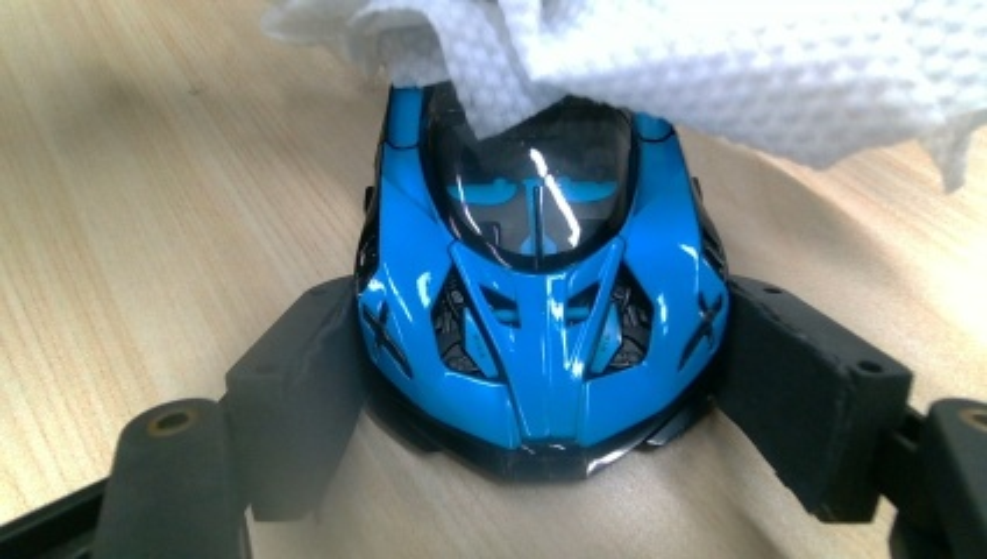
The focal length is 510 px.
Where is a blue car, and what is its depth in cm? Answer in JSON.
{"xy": [543, 296], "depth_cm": 7.9}
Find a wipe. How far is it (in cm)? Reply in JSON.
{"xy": [827, 80], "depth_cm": 7.4}
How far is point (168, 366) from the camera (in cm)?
10.7
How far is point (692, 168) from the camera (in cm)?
13.2
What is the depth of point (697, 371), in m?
0.077
